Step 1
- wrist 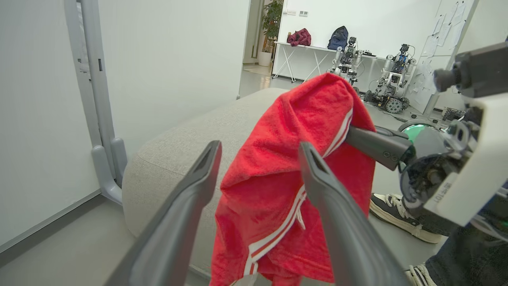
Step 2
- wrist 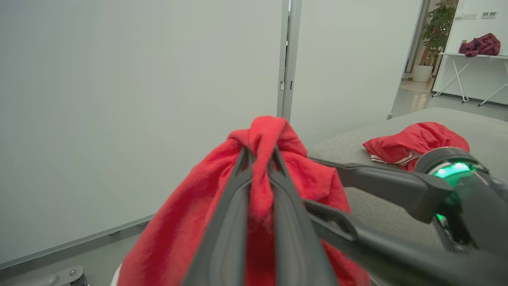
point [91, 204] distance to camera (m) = 0.545
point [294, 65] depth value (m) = 0.773
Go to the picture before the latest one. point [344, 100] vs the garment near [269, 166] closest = garment near [269, 166]
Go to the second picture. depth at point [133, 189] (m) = 0.597
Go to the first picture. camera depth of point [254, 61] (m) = 5.132
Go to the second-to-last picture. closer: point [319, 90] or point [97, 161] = point [319, 90]
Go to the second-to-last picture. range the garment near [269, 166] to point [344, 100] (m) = 0.085
